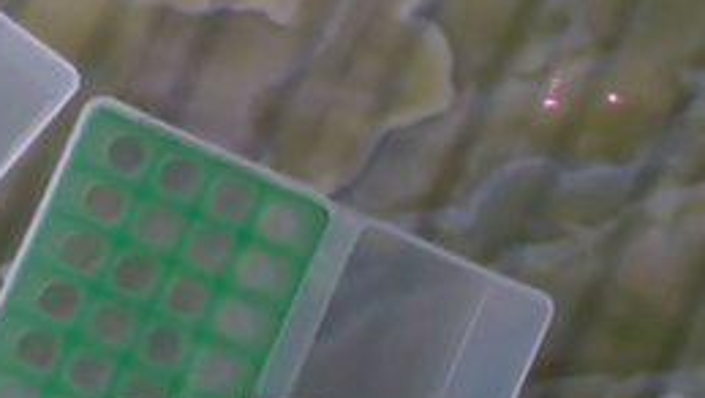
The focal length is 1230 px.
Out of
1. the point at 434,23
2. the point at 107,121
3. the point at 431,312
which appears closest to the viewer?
the point at 107,121

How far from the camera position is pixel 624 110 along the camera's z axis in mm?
544

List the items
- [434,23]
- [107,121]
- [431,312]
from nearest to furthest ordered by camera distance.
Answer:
1. [107,121]
2. [431,312]
3. [434,23]

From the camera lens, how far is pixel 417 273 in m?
0.476

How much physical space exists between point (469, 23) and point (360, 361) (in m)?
0.152

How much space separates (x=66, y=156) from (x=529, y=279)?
0.781ft

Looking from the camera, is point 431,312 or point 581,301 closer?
point 431,312

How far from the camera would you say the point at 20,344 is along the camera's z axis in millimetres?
379

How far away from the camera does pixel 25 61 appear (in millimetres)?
497

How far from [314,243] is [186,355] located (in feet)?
0.174

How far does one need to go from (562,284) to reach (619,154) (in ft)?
0.202

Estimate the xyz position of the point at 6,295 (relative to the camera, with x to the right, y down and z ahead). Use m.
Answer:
(-0.107, 0.030, 0.378)

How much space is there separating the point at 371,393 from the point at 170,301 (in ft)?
0.401

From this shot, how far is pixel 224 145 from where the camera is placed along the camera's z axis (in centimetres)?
51.5

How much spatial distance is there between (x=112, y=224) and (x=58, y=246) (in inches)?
0.71

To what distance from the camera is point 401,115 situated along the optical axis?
1.729ft

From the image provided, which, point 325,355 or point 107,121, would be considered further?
point 325,355

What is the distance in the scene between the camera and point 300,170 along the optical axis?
52.1 centimetres

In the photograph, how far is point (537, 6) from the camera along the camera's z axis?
533 mm

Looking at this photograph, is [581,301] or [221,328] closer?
[221,328]

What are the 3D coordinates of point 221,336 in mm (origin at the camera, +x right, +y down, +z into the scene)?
(-41, 43, 388)

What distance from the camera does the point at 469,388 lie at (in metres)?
0.466

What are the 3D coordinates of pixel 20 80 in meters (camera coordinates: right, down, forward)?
(-0.137, -0.048, 0.497)
